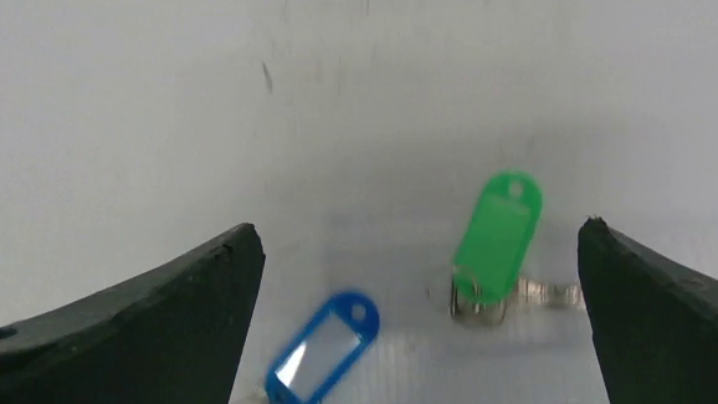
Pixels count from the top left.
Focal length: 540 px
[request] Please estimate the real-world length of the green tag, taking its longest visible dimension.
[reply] 4.7 centimeters
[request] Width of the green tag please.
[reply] 2.1 centimeters
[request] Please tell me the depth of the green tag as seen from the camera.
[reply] 18.5 centimeters
